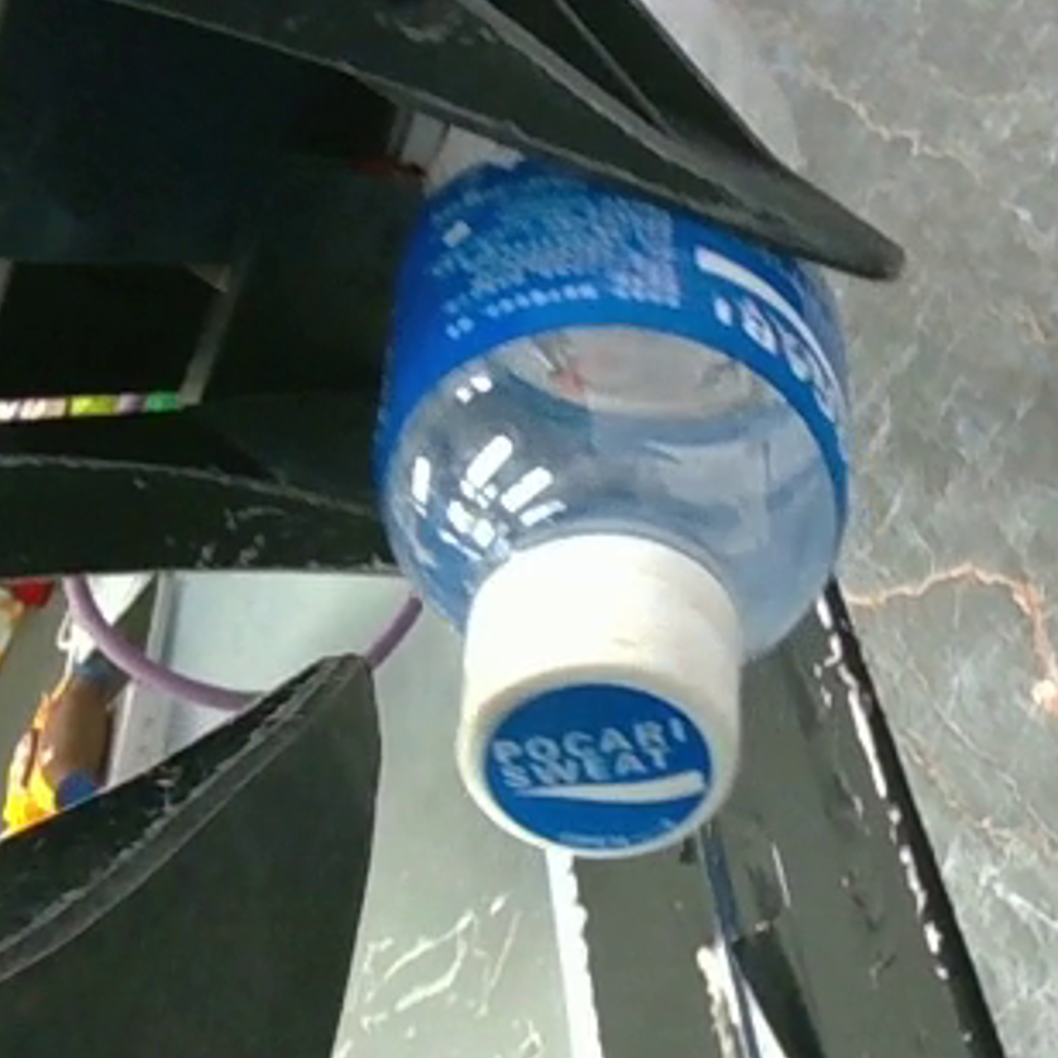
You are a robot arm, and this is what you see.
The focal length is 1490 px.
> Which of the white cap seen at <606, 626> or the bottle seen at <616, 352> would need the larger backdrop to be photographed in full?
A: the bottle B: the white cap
A: the bottle
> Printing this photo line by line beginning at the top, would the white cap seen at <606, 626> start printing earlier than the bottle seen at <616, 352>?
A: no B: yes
A: no
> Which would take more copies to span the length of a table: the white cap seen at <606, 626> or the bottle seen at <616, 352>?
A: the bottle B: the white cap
B: the white cap
